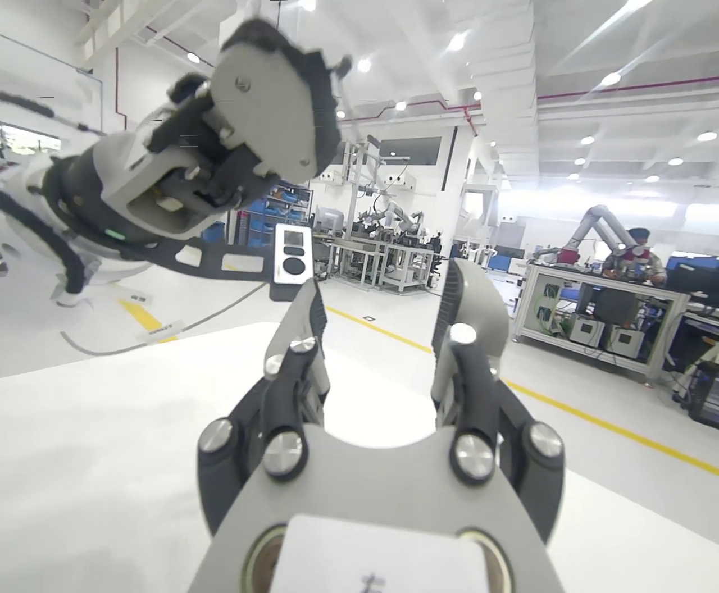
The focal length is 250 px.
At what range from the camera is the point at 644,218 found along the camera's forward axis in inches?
198.89

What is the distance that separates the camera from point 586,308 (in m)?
2.78

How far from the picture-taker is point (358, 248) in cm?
415.2

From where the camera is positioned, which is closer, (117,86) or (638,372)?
(638,372)

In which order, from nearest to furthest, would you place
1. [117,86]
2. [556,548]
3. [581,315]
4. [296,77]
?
[296,77]
[556,548]
[581,315]
[117,86]

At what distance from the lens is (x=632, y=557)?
0.893 ft

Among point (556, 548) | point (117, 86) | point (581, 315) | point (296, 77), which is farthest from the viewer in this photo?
point (117, 86)

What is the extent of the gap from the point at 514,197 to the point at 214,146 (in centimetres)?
705.4

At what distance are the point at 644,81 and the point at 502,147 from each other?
235.0cm

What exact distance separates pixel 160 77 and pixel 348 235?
5.34 metres

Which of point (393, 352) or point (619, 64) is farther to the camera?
point (619, 64)

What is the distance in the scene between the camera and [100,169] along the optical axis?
0.13 meters

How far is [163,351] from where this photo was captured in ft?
1.58

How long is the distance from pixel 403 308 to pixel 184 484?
3.28 meters

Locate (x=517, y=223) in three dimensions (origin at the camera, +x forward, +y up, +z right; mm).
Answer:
(5874, 1276, 3205)

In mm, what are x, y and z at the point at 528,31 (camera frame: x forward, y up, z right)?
(3747, 3678, 2203)

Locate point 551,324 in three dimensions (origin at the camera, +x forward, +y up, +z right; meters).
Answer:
(2.831, -0.533, 1.932)

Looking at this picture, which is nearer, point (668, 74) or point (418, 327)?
point (418, 327)

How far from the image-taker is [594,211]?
2.89m

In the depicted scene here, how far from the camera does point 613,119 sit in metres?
4.86

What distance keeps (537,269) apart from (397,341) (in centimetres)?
183.4

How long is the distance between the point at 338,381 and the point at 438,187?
6456 millimetres

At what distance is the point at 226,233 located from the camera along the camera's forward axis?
4826 mm
